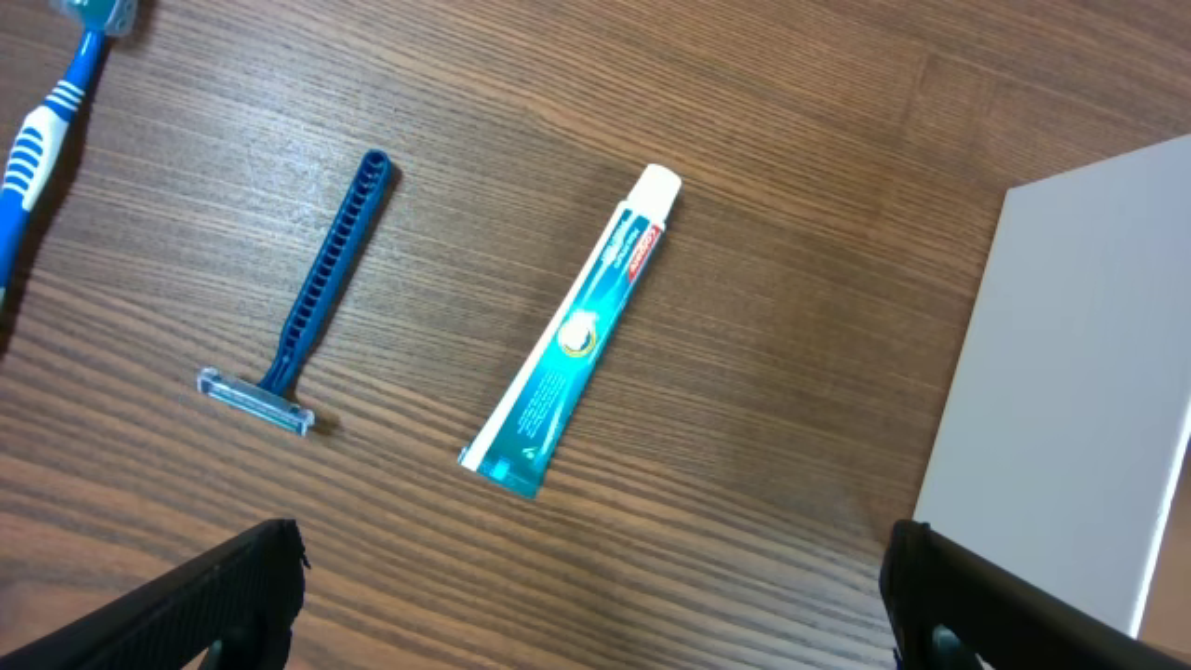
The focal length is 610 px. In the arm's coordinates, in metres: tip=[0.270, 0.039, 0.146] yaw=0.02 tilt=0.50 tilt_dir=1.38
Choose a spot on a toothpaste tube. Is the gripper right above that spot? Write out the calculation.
Toothpaste tube: at (507, 455)
Spot straight below the gripper: (552, 431)
Error right in the picture ≈ -0.018 m
Error up in the picture ≈ -0.011 m
Picture right, in the arm's axes = (cos(yaw), sin(yaw)) = (cos(0.02), sin(0.02)) = (1.000, 0.020)
Picture up, in the arm's axes = (-sin(yaw), cos(yaw)) = (-0.020, 1.000)
Move = error right × picture right + error up × picture up = -0.018 × (1.000, 0.020) + (-0.011) × (-0.020, 1.000) = (-0.018, -0.011) m
Goal = tip + move = (0.270, 0.039) + (-0.018, -0.011) = (0.252, 0.028) m
Distance to move = √((-0.018)² + (-0.011)²) = 0.021 m
Lined up (within 0.02 m)? 0.021 ≥ 0.02, so no
